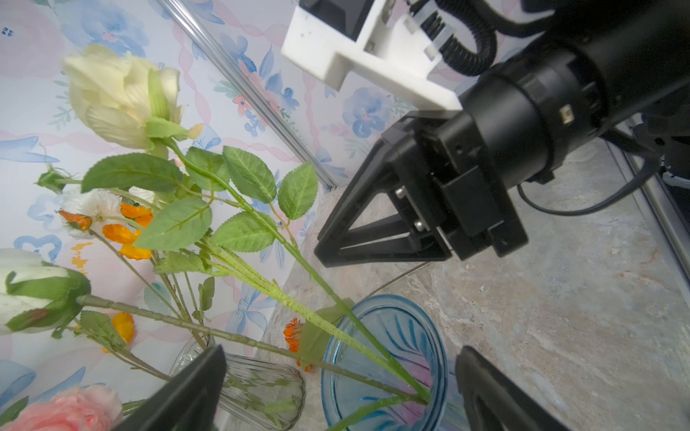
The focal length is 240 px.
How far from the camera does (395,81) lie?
0.347 feet

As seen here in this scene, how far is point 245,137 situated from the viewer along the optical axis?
2.357ft

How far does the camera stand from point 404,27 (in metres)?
0.113

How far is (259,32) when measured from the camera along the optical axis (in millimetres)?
612

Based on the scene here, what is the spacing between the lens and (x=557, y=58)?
10.6cm

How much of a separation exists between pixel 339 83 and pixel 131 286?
1.947 feet

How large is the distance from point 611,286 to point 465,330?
169 mm

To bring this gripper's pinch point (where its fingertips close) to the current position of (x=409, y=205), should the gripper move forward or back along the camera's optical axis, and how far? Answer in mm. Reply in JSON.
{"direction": "forward", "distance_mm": 43}

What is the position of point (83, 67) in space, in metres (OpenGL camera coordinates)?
(-0.161, 0.090, -0.151)

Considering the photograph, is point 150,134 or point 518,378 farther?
point 518,378

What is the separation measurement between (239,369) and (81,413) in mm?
232

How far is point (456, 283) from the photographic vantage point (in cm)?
39.4

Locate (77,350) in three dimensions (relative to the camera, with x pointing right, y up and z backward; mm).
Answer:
(-461, -215, -423)

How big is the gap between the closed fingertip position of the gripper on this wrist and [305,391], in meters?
0.447

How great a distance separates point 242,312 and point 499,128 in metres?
0.680

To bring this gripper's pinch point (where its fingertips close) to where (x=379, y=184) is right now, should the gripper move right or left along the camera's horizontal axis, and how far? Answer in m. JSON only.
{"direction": "right", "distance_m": 0.021}

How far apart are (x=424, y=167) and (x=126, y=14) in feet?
2.616

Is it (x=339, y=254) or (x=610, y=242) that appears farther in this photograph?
(x=610, y=242)

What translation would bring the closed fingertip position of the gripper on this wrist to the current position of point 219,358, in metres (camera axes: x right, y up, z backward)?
(-0.044, 0.003, 0.006)

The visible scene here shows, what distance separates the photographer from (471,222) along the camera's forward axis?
109 millimetres

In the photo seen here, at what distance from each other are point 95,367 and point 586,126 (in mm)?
705

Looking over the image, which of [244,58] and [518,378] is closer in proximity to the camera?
[518,378]

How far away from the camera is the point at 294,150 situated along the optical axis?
0.835 meters

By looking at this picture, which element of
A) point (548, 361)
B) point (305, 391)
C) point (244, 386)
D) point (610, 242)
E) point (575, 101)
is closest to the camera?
point (575, 101)

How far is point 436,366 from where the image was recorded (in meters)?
0.153

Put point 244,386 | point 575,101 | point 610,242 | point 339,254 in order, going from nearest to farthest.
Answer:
point 575,101, point 339,254, point 610,242, point 244,386

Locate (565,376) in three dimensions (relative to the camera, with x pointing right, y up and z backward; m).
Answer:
(0.244, -0.159, -0.261)
